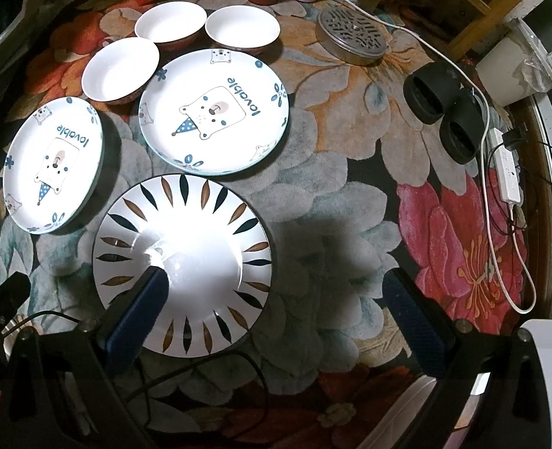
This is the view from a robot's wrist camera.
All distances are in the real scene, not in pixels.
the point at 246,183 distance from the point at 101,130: 19.4 cm
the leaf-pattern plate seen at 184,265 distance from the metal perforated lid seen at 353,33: 45.2 cm
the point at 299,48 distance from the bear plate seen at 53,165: 42.2 cm
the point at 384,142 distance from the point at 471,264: 28.5 cm
